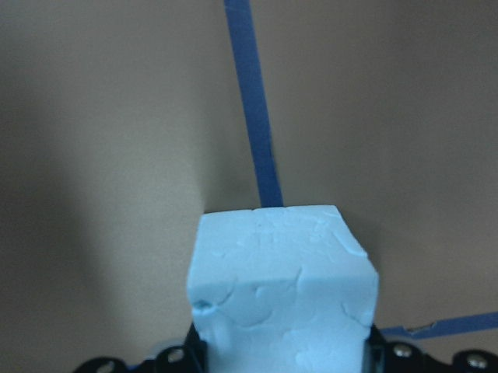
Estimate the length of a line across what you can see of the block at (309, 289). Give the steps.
True size ≈ 5.6 cm
Edge pixels: (187, 289), (377, 289)
Apparent size = 377 − 187 = 190 px
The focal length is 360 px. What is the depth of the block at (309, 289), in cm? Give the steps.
Depth = focal length × true size / apparent size = 360 × 5.6 / 190 = 10.6 cm
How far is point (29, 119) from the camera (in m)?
0.158
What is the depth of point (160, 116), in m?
0.157
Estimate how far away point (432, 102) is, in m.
0.152
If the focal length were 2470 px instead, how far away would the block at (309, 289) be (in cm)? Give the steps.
Depth = focal length × true size / apparent size = 2470 × 5.6 / 190 = 72.8 cm
